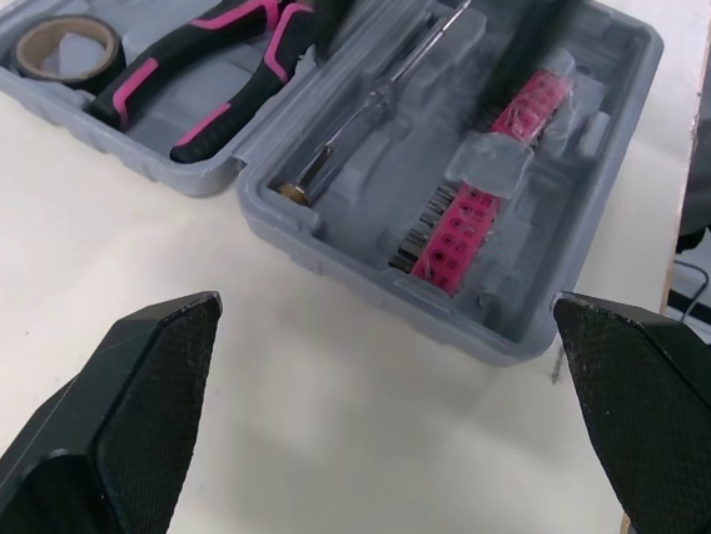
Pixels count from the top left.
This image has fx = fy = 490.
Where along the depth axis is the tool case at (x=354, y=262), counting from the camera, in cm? 16.1
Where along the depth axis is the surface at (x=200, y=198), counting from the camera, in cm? 18.5
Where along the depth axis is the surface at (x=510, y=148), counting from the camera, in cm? 19.6
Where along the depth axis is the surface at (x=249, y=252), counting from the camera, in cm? 17.8
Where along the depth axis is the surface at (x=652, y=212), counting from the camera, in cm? 21.4
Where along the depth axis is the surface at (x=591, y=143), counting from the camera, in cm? 20.7
